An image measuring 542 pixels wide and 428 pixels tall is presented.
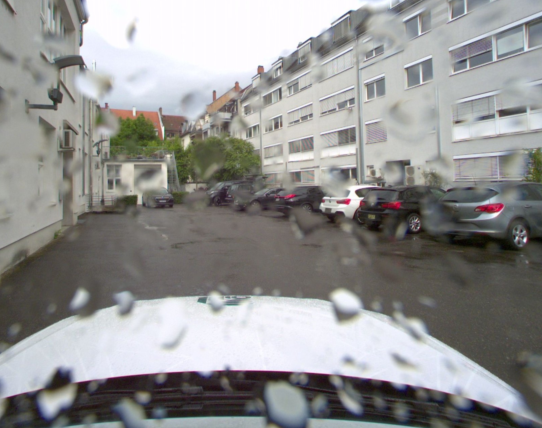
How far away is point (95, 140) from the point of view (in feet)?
71.4

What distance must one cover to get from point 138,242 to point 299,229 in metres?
5.42

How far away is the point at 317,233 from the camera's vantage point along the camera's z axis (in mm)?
10743

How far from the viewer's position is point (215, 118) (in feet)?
150

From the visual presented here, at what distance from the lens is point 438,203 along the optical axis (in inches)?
359

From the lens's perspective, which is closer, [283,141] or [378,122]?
[378,122]

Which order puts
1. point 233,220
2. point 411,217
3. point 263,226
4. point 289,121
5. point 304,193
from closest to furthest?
point 411,217
point 263,226
point 233,220
point 304,193
point 289,121

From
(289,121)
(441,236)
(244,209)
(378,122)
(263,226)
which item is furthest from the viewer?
(289,121)

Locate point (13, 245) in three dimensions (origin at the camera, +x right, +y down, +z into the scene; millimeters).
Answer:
(-4805, 613, 5522)

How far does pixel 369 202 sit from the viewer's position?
35.8 ft

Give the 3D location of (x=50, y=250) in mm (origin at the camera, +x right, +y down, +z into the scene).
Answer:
(-5190, 875, 7093)

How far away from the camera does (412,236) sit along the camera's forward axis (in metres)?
10.3

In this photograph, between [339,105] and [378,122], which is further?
[339,105]

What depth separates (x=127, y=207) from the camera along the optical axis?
18.4 meters

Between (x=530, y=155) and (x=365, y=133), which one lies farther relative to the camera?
(x=365, y=133)

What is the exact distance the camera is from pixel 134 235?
9.80m

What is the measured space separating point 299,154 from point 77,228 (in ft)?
82.0

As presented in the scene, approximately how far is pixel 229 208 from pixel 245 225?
9945 mm

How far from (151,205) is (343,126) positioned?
16390 mm

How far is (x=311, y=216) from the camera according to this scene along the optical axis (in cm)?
1612

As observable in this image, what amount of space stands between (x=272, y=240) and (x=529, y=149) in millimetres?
14644

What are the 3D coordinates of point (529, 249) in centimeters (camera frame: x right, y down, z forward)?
(539, 68, 817)

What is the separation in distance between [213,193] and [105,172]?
34.1ft
